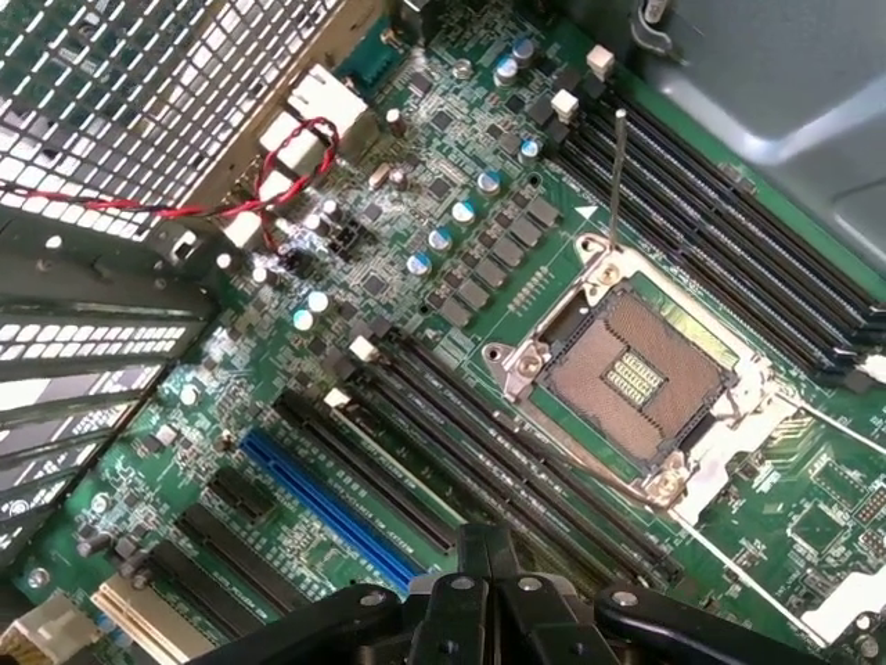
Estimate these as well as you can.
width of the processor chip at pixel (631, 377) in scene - 5.8 cm.
